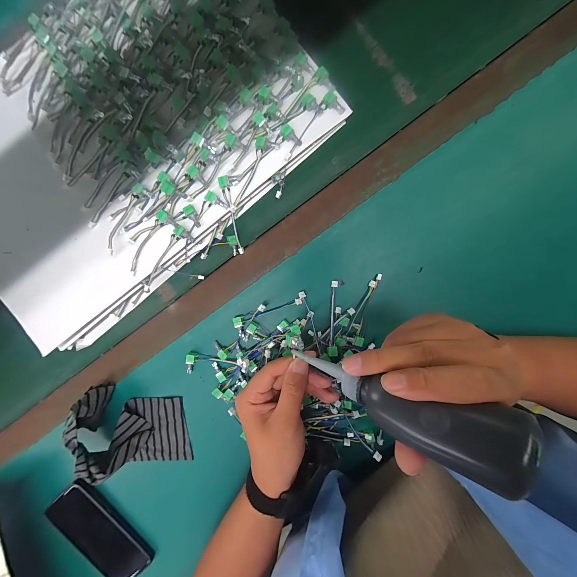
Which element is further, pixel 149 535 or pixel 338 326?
pixel 149 535

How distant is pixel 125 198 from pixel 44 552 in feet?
1.753

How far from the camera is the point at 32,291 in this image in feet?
1.072

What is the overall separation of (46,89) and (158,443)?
496 millimetres

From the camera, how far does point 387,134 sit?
0.321m

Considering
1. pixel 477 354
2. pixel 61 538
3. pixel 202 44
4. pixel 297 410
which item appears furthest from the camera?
pixel 61 538

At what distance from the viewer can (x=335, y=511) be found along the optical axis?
254 millimetres

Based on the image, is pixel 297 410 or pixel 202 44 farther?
pixel 202 44

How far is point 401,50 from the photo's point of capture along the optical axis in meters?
0.318

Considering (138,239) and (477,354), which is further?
(138,239)

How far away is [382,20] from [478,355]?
417mm

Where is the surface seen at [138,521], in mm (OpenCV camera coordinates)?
(-229, 357, 381)

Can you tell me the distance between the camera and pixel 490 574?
198mm

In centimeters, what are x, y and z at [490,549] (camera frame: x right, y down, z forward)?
(17.4, 22.5, 21.5)

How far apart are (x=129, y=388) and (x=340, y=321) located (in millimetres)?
320

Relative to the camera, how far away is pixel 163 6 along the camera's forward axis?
302 mm

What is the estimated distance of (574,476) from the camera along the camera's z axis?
197 millimetres

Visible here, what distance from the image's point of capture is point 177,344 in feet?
1.143

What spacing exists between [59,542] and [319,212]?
0.622 metres

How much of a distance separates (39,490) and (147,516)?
16.5 cm

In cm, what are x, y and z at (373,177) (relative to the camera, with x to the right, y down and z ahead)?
(10.7, -14.0, 31.2)

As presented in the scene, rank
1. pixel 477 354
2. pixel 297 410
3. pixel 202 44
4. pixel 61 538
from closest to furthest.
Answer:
pixel 477 354
pixel 297 410
pixel 202 44
pixel 61 538

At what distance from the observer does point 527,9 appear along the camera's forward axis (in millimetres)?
299
